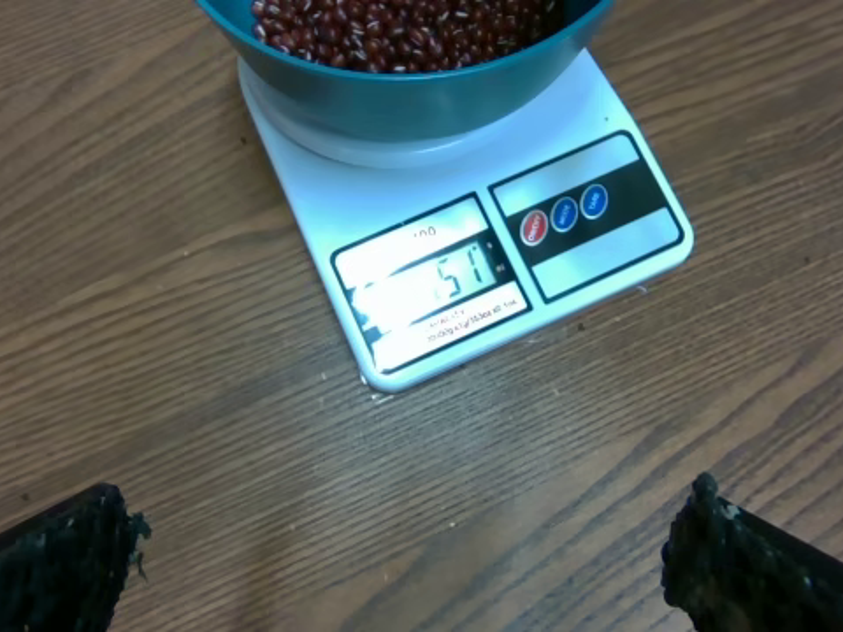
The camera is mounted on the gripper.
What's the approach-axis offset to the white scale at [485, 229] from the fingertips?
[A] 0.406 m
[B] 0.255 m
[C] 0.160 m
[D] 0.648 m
C
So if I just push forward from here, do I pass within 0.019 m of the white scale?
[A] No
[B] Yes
A
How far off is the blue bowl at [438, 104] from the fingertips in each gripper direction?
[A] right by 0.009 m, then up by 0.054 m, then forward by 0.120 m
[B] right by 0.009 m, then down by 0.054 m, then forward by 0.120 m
A
